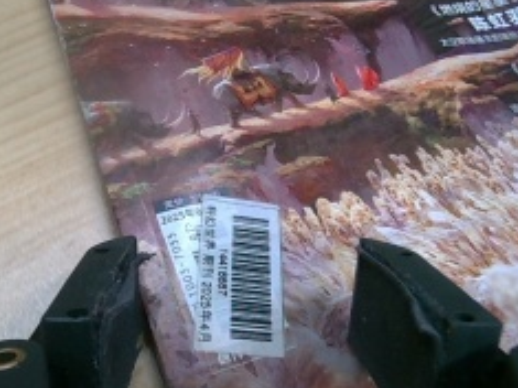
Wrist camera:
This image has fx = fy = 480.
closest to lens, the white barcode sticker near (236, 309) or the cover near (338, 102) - The white barcode sticker
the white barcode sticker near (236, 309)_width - 17 mm
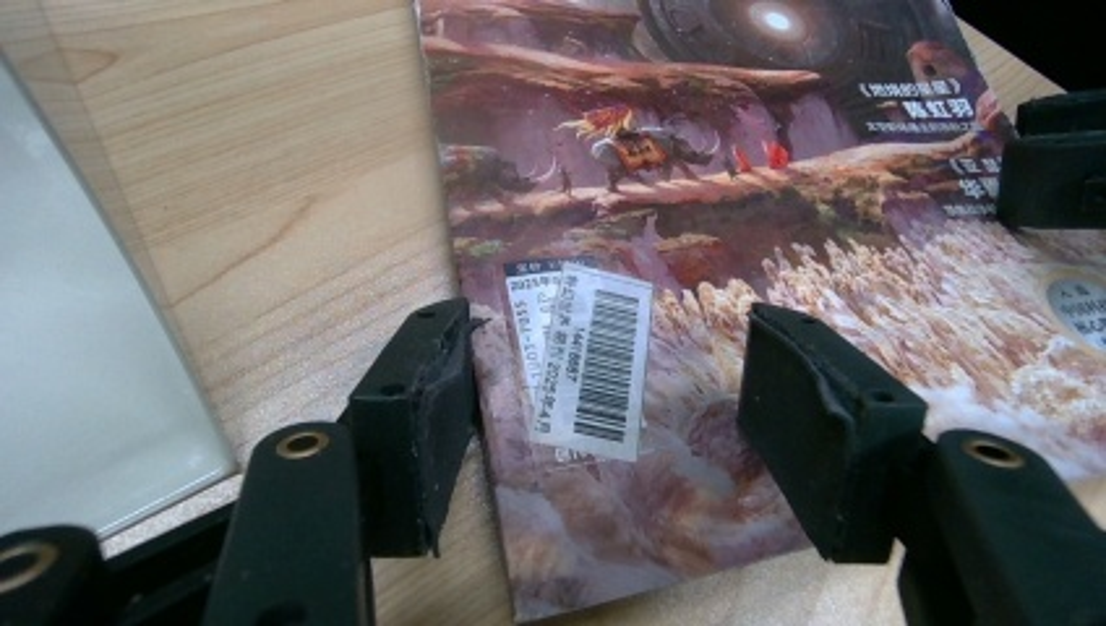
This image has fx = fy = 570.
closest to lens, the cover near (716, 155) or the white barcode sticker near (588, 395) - The white barcode sticker
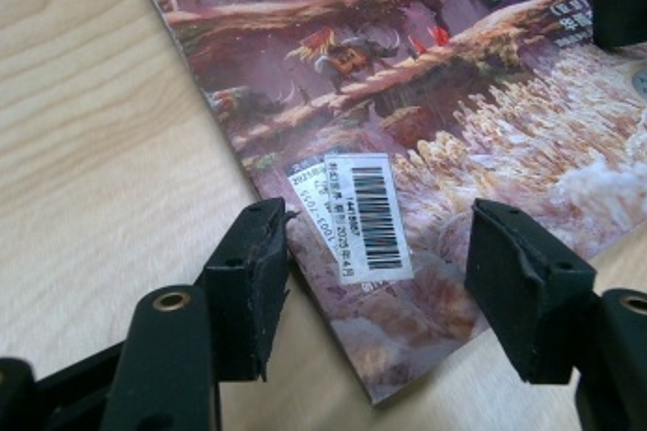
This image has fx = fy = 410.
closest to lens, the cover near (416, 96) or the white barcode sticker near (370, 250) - The white barcode sticker
